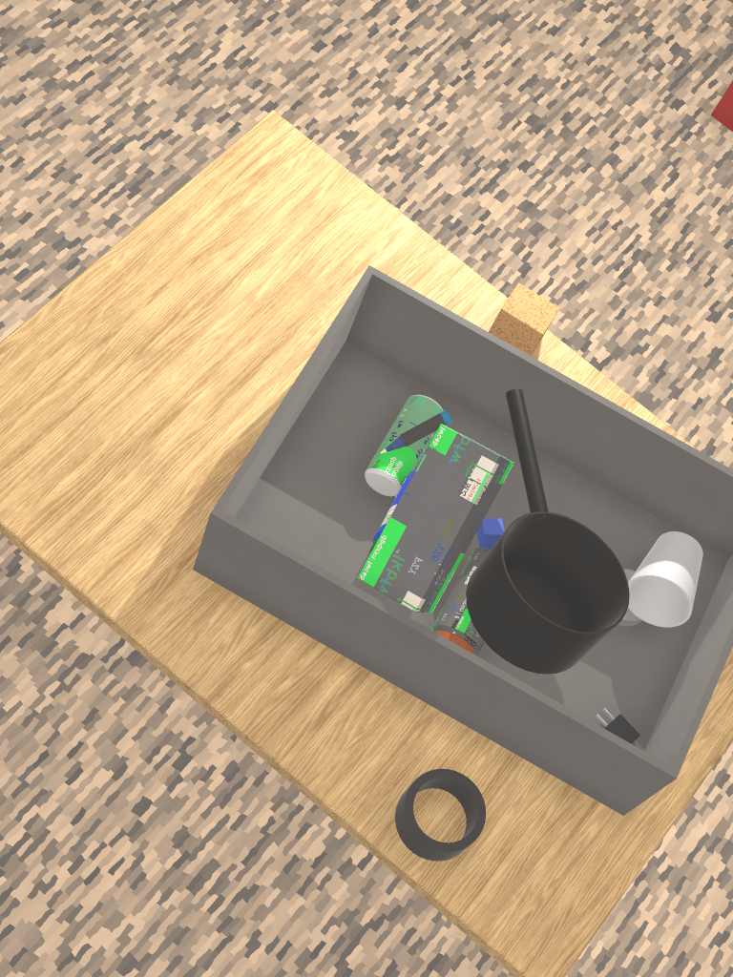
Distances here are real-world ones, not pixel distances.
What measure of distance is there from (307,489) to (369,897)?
86.8cm

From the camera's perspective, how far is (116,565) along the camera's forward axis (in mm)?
1981

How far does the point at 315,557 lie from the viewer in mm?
2037

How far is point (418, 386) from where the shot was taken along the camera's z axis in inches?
85.58

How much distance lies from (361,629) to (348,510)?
8.46 inches

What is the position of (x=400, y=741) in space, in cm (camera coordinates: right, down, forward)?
(4.0, 30.3, 196.2)

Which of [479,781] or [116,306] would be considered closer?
[479,781]

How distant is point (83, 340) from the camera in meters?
2.10

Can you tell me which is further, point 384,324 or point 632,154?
point 632,154

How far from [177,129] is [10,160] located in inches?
13.04

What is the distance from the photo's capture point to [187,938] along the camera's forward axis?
2.55m

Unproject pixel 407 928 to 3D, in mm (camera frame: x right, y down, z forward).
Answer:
(65, 705, 2630)

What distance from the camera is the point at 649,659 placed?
2.08 metres

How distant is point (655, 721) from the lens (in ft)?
6.70

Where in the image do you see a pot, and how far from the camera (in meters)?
[545, 577], 2.022 meters

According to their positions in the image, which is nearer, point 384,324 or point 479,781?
point 479,781

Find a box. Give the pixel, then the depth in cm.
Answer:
[524,319], 216.5 cm

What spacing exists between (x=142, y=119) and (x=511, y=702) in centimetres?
173.2

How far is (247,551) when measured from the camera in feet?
6.18
